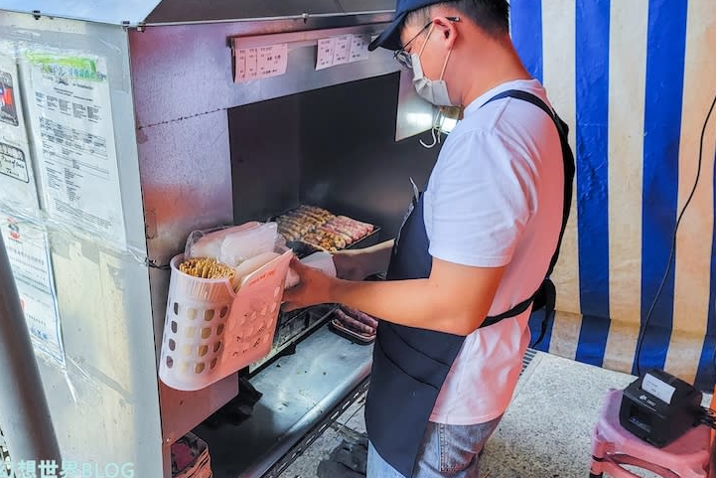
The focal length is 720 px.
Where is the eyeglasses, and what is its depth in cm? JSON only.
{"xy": [405, 54], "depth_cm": 140.2}
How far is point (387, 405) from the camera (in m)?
1.474
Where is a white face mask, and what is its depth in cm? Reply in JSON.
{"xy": [429, 84], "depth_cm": 138.8}
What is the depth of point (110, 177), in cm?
121.5
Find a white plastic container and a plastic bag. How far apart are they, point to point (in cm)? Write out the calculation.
White plastic container: at (218, 324), depth: about 120.9 cm
Plastic bag: at (234, 242), depth: about 125.8 cm
Gap in the image plane: about 13.7 cm
Depth gap = 125.8 - 120.9 = 4.9 cm
Straight-line distance = sqrt(gap in the image plane^2 + depth gap^2) = sqrt(13.7^2 + 4.9^2) = 14.5 cm
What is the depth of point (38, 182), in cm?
136.1
